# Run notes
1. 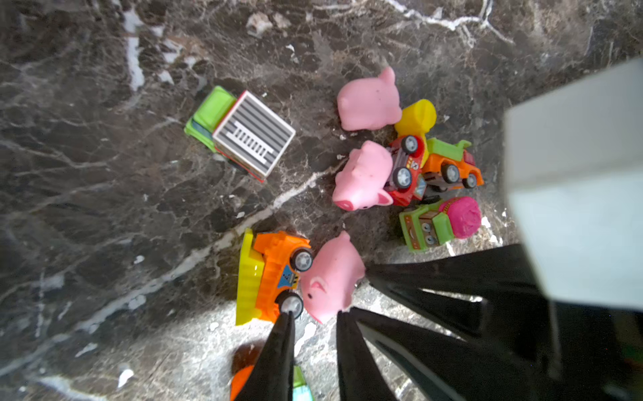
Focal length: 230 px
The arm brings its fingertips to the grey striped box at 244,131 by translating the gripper 1.3 inches left, 2.6 inches up and 1.6 inches forward.
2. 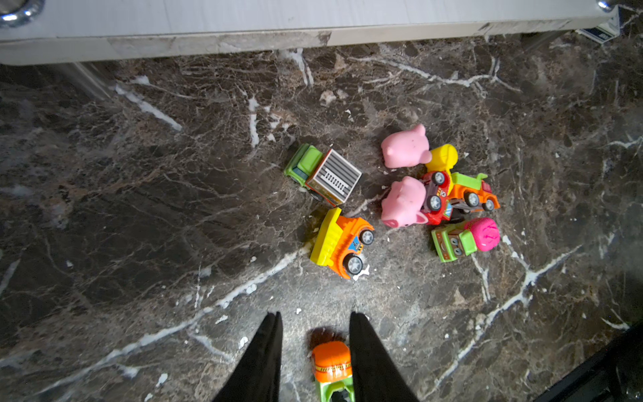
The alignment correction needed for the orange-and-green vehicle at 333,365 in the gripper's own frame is 0.5 inches right and 3.4 inches down.
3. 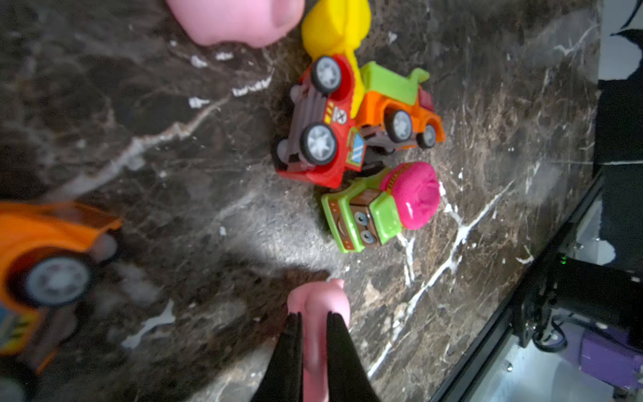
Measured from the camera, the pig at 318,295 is 3.7 inches away.
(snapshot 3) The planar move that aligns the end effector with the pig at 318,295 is 0.0 inches right and 0.4 inches up.
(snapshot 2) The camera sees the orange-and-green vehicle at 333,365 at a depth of 6.4 inches.
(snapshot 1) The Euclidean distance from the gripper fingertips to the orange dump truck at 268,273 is 1.3 inches.
